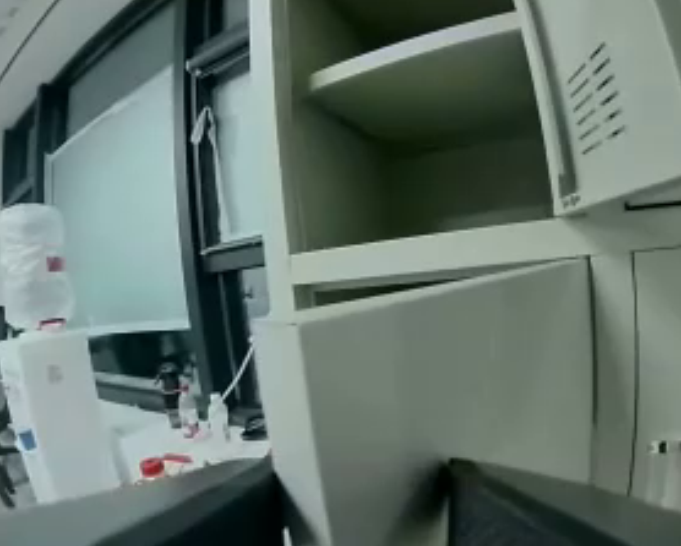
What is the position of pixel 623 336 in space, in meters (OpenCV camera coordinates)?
(0.204, 0.046, 0.223)

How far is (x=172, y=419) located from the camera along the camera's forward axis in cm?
147.0

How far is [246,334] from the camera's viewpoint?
1.562 meters

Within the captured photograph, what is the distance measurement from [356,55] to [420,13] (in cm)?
15.5

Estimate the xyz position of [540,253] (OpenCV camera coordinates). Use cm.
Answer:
(14.7, -1.5, 25.0)

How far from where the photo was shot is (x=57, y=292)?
1.235m

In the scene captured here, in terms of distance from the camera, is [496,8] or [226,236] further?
[226,236]

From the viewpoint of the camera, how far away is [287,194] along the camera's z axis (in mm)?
363

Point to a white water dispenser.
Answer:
(55, 368)

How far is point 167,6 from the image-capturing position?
5.538 ft

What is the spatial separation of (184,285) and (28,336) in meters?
0.626

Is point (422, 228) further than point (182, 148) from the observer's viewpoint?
No

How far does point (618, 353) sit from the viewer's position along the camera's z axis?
8.87 inches

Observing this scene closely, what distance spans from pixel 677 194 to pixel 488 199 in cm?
45.9

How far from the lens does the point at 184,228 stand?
4.622ft

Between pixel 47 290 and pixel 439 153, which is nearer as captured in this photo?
pixel 439 153

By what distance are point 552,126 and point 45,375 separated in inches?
61.81

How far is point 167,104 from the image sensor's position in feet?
5.228
